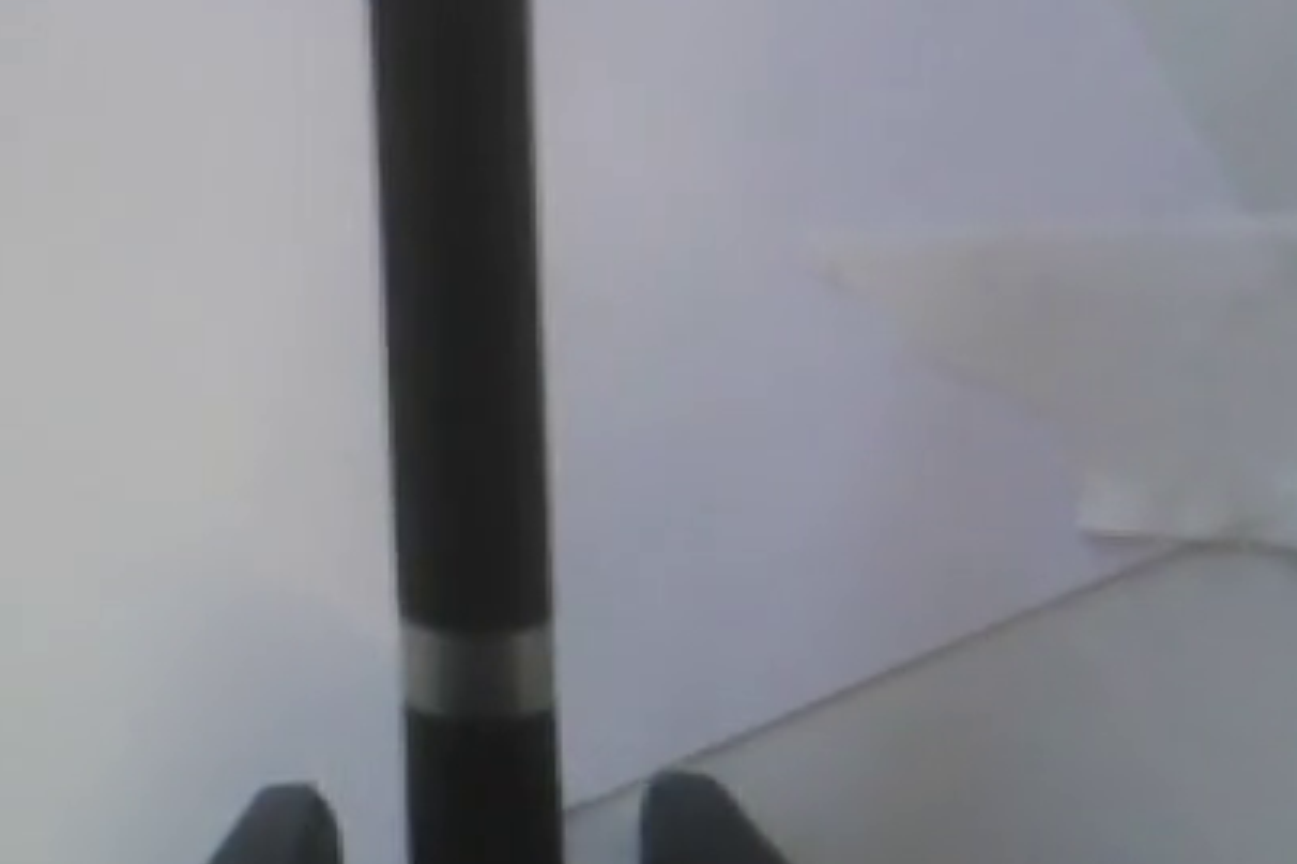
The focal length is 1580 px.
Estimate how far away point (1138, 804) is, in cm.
11.0
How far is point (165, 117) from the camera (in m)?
0.155
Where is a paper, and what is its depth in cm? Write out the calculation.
Pixel: (1240, 377)
Opposite edges: (1154, 229), (1154, 534)
Span in the image = 534 - 229 = 305 px
True span ≈ 2.0 cm
Depth = focal length · true span / span in the image = 1580 · 2.0 / 305 = 10.4 cm
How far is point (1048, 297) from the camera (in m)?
0.107
